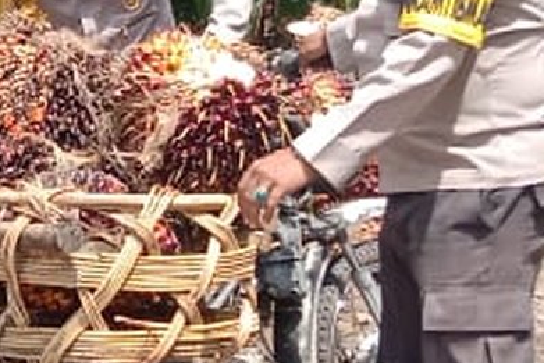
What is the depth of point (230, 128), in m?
3.328
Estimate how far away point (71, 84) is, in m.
3.449
